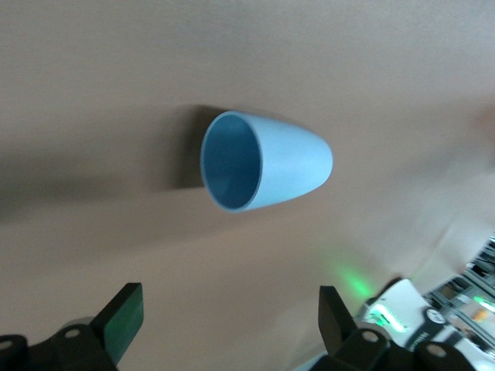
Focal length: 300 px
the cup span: 117 mm
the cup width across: 70 mm
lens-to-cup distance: 214 mm
